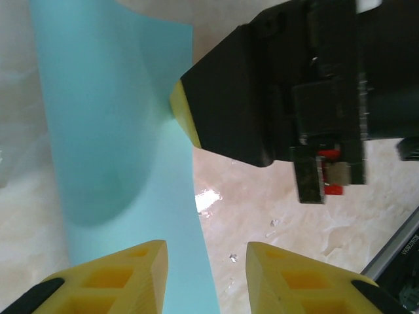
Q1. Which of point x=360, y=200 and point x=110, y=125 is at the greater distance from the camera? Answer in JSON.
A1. {"result": "point x=360, y=200"}

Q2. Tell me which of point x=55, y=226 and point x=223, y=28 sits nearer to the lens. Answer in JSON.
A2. {"result": "point x=55, y=226"}

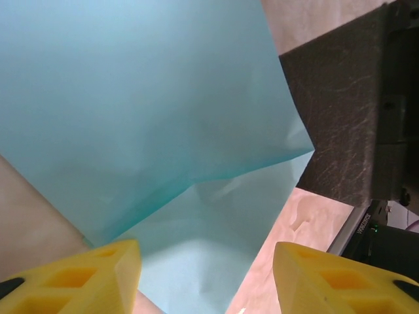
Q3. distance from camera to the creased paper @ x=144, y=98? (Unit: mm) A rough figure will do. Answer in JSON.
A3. {"result_mm": 108}

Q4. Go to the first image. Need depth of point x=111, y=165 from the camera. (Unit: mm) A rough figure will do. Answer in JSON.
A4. {"result_mm": 145}

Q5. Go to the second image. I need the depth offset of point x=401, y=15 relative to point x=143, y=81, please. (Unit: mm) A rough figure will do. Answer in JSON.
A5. {"result_mm": -36}

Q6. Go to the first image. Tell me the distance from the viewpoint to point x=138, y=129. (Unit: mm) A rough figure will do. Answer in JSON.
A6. {"result_mm": 150}

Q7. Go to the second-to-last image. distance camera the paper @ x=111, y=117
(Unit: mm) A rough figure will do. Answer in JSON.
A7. {"result_mm": 142}

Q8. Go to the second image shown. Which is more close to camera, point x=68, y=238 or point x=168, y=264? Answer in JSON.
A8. {"result": "point x=68, y=238"}

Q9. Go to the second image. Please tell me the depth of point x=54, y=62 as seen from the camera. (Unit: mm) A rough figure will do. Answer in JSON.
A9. {"result_mm": 85}

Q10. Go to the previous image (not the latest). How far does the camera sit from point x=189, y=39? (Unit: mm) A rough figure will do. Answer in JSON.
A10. {"result_mm": 159}

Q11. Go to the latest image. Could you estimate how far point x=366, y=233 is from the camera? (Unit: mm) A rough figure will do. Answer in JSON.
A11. {"result_mm": 322}

